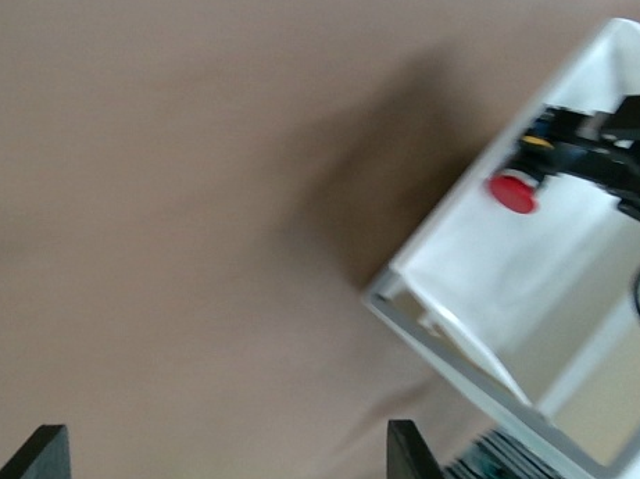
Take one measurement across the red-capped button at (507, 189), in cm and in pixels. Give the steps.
Real size ≈ 3.6 cm
Edge pixels: (491, 179), (534, 206)
Apparent size = √((534 − 491)² + (206 − 179)²) = 51 px
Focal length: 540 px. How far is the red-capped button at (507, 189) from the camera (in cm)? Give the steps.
Depth = focal length × real size ÷ apparent size = 540 × 3.6 ÷ 51 = 38.1 cm
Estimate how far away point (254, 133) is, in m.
0.452
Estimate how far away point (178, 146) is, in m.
0.422
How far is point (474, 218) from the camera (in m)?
0.415
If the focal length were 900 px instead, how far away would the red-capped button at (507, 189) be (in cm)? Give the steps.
Depth = focal length × real size ÷ apparent size = 900 × 3.6 ÷ 51 = 63.5 cm
